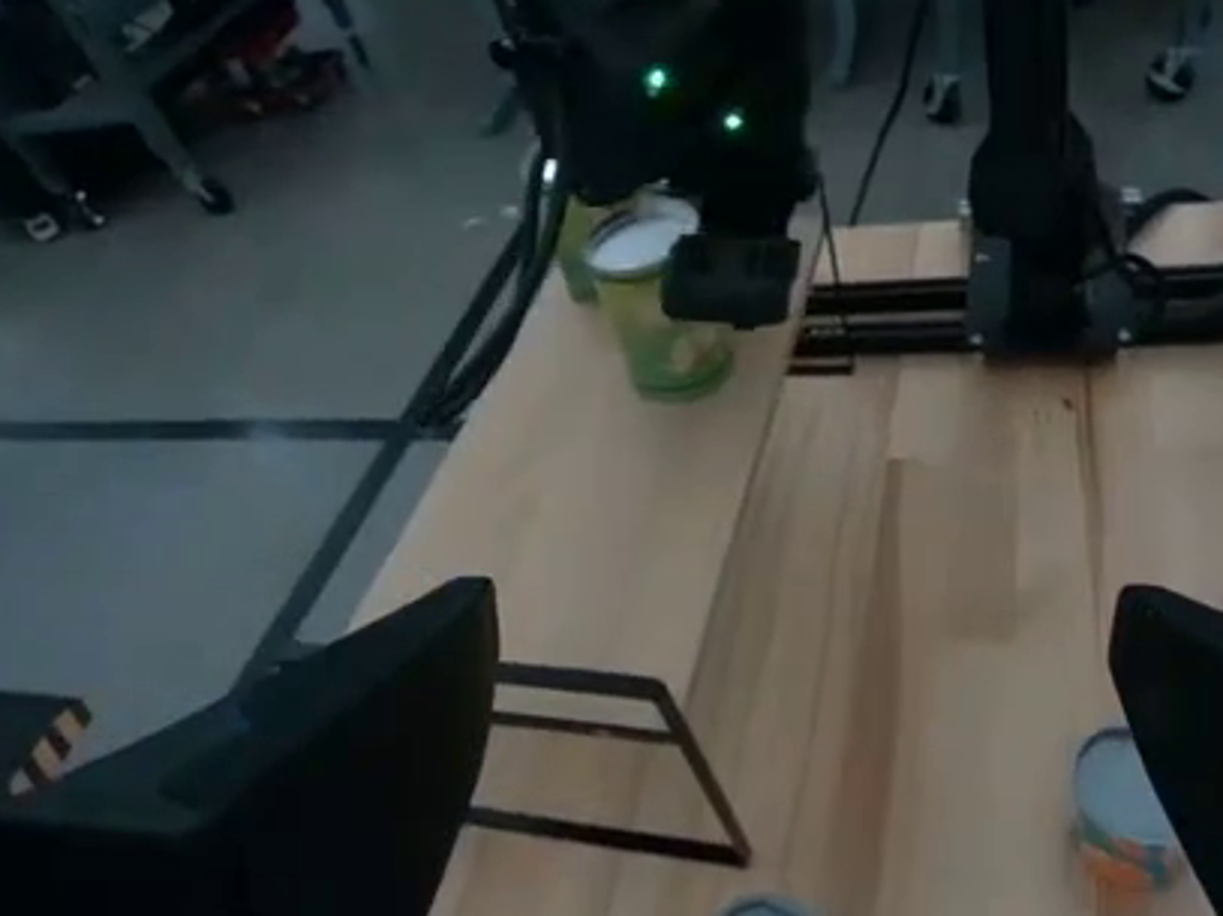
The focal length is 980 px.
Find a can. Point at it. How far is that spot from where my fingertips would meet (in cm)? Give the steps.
Where the fingertips would meet: pixel (829, 638), depth ≈ 11.0 cm
Can: pixel (1125, 833), depth ≈ 44.9 cm
Ahead = object depth − fingertip depth = 44.9 − 11.0 = 33.9 cm
Right of the fingertips ≈ 16.9 cm
Down from the fingertips ≈ 15.0 cm
Distance = √(ahead² + right² + down²) = √(33.9² + 16.9² + 15.0²) = 40.7 cm
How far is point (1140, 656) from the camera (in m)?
0.10
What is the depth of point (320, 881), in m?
0.07
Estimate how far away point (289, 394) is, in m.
2.53
